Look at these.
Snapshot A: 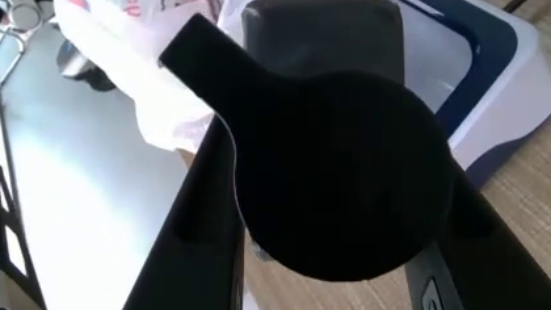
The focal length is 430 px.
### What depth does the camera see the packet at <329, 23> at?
Approximately 0.09m

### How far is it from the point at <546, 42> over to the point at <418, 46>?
Approximately 0.08m

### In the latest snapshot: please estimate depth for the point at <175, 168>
Approximately 1.60m

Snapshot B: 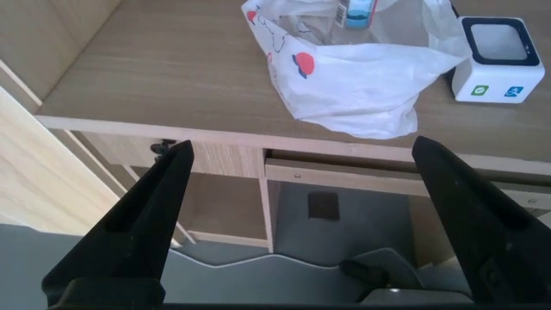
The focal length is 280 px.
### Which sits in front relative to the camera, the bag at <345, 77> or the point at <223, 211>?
The bag at <345, 77>

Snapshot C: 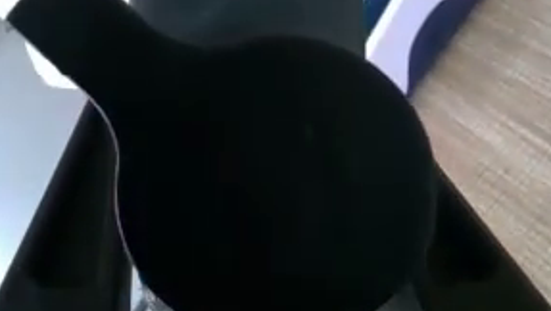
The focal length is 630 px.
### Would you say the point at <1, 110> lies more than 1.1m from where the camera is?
Yep

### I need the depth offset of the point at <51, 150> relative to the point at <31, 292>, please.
Approximately 1.50m

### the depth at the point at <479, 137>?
Approximately 0.29m

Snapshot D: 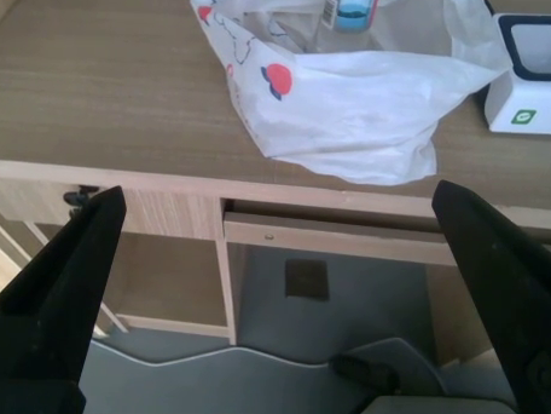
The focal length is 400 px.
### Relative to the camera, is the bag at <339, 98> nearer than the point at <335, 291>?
Yep

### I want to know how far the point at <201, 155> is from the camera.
Approximately 0.39m

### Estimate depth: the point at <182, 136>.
Approximately 0.40m

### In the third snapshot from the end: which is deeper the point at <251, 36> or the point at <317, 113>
The point at <251, 36>

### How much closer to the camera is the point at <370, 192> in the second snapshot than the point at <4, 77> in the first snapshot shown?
1.86m

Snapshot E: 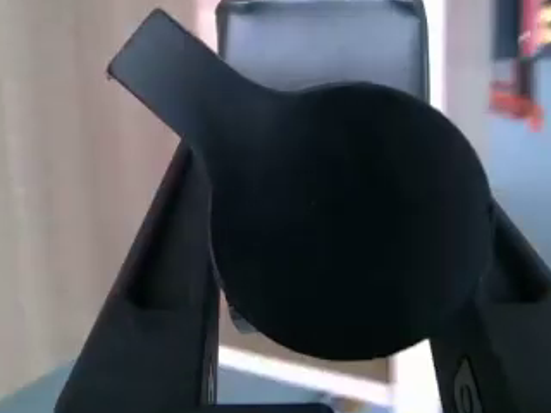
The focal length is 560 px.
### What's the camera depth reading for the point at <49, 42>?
Approximately 0.38m

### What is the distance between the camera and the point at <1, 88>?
Approximately 0.35m

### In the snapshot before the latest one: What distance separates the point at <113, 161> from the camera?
Approximately 0.38m

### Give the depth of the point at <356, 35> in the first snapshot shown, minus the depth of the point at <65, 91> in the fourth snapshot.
-0.34m

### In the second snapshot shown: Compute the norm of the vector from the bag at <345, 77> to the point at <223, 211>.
Approximately 0.75m

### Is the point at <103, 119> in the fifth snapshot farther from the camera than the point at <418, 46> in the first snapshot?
Yep

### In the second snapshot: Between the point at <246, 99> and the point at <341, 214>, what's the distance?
Approximately 0.77m

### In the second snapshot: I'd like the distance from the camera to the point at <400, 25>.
Approximately 0.46m

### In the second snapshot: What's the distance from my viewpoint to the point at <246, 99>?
Approximately 0.41m

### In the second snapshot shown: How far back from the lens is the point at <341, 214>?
Approximately 1.07m

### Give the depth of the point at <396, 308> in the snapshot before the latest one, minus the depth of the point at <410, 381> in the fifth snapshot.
0.71m

